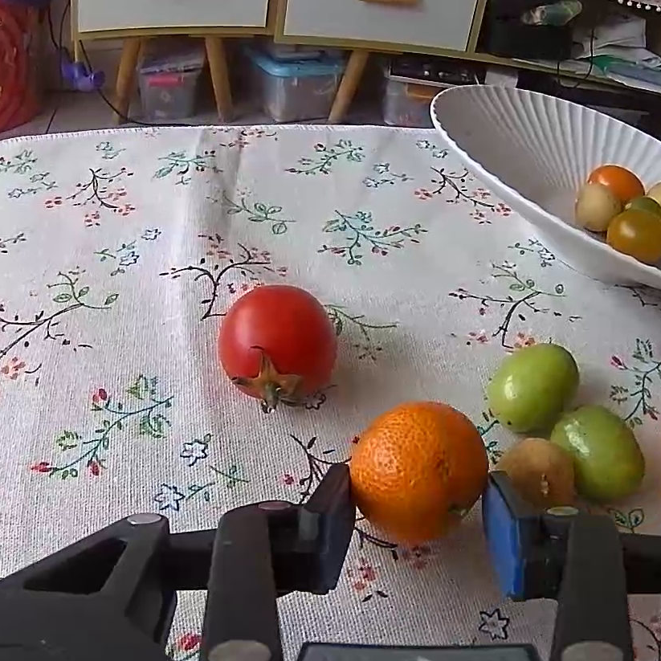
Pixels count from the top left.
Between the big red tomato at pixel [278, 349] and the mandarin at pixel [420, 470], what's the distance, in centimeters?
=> 6.5
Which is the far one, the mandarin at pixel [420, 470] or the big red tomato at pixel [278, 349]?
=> big red tomato
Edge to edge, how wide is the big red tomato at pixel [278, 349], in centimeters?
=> 3.7
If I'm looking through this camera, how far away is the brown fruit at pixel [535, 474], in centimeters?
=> 16.5
